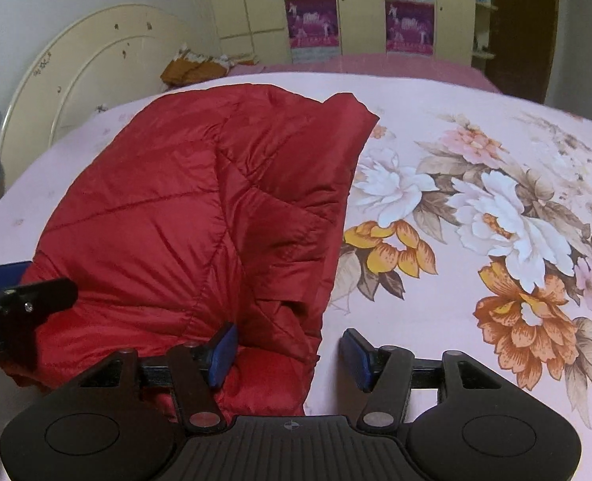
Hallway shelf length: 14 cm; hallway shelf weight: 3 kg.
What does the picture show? A gripper's view of a red quilted garment on a bed with a pale floral cover, with a curved headboard and cabinets behind.
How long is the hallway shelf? 14 cm
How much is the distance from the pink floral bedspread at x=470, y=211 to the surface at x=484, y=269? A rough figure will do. 0.06m
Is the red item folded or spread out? It is folded into a bundle.
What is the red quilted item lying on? A floral bedspread
